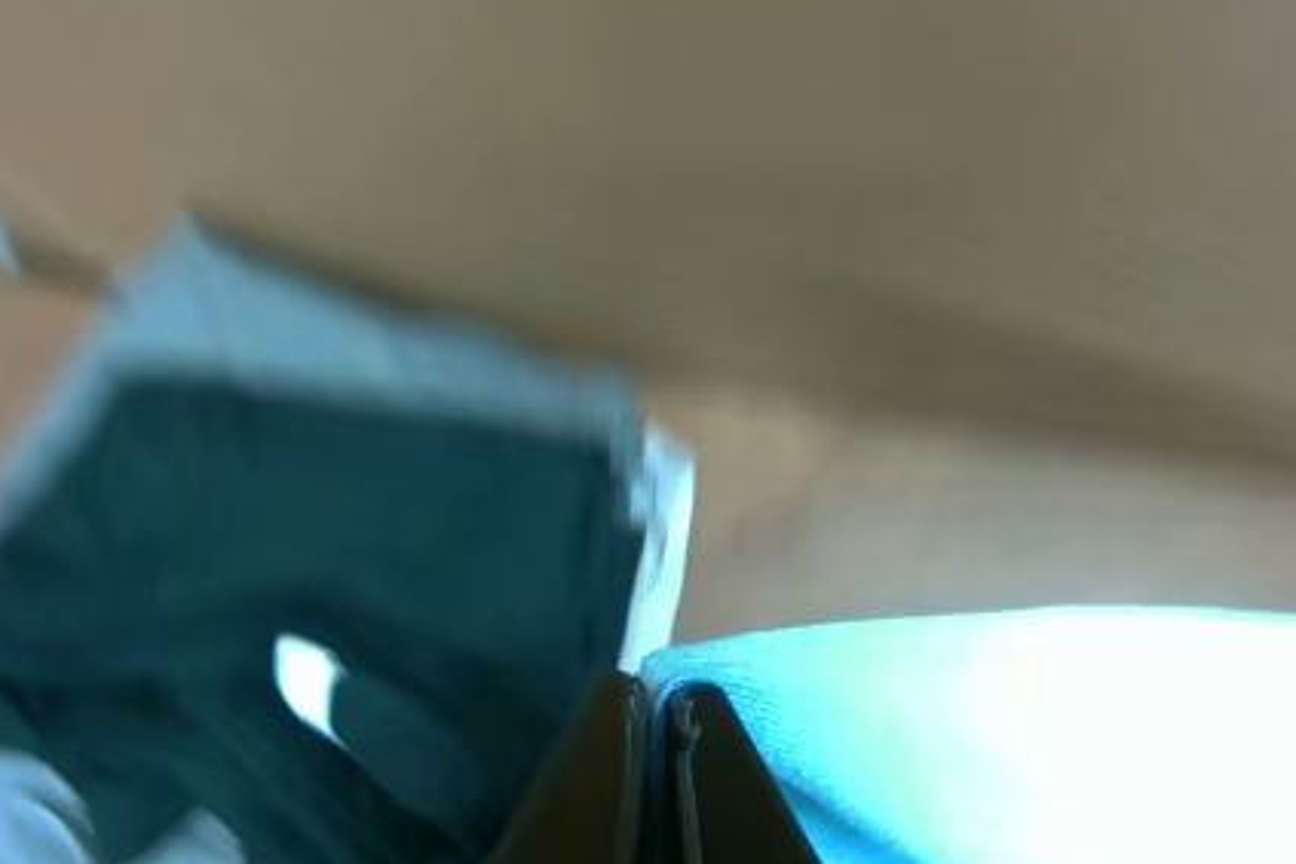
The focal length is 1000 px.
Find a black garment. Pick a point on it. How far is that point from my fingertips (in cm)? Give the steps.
Where the fingertips would meet: at (653, 725), depth: about 9.5 cm
Black garment: at (246, 519), depth: about 36.6 cm
Forward = object depth - fingertip depth = 36.6 - 9.5 = 27.1 cm
Right of the fingertips: about -15.3 cm
Down from the fingertips: about 2.0 cm
Straight-line distance = sqrt(forward^2 + right^2 + down^2) = sqrt(27.1^2 + (-15.3)^2 + 2.0^2) = 31.2 cm
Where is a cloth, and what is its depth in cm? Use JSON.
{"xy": [212, 314], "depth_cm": 41.8}
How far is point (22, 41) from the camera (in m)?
0.341
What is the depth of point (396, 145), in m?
0.351
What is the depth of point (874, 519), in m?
0.471
